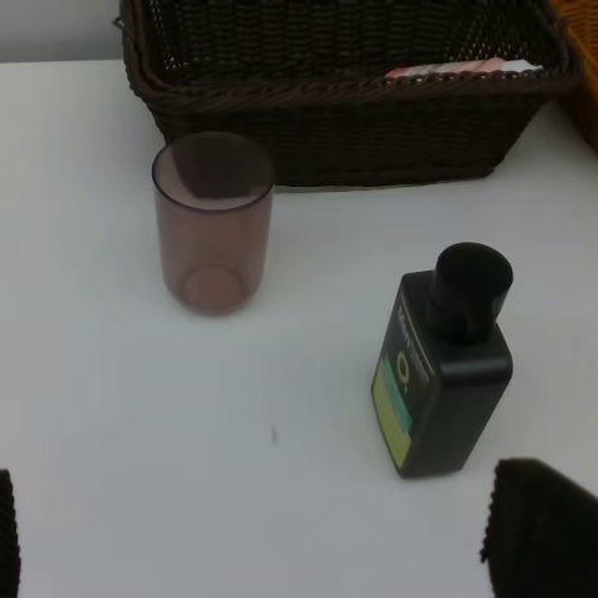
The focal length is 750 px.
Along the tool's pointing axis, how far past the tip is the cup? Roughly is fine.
around 11 inches
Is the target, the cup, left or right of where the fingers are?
left
